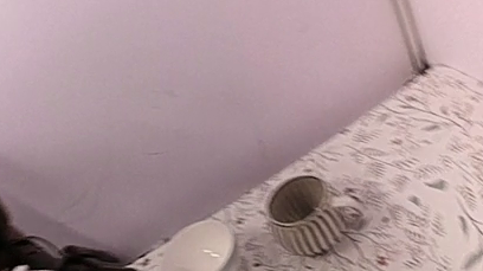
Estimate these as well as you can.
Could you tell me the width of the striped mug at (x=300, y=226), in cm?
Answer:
About 9.0 centimeters.
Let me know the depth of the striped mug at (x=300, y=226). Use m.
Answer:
About 0.466 meters.
